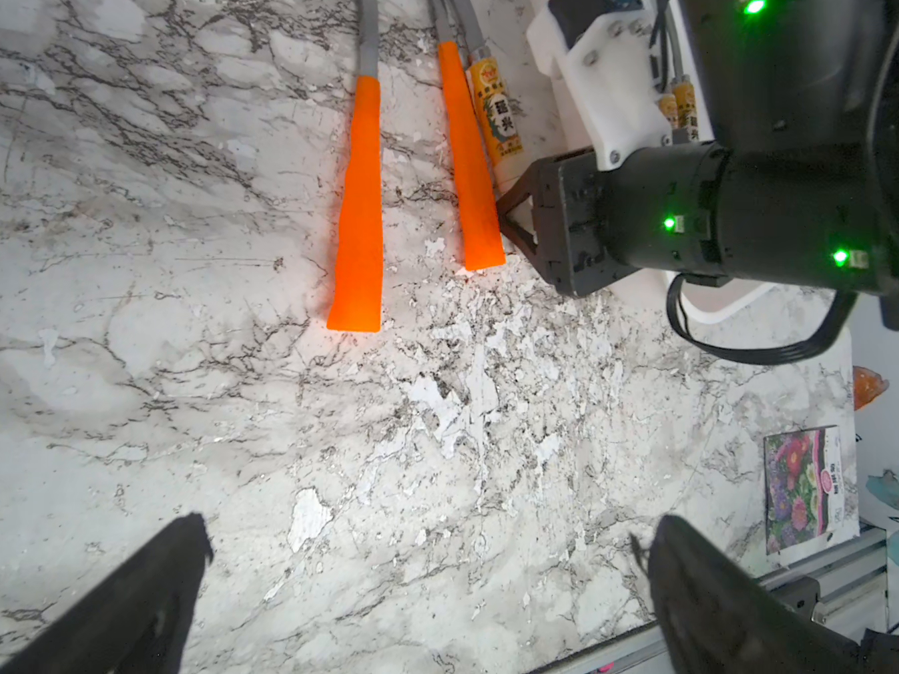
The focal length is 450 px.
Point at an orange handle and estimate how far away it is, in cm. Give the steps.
Position in the image: (356, 300)
Endpoints: (352, 331), (380, 91)
Apparent size = √((380 - 352)² + (331 - 91)²) = 242 px
True size ≈ 13.8 cm
Depth = focal length · true size / apparent size = 450 · 13.8 / 242 = 25.7 cm
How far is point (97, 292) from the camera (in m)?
0.210
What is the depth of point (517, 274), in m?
0.330
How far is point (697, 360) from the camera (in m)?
0.426
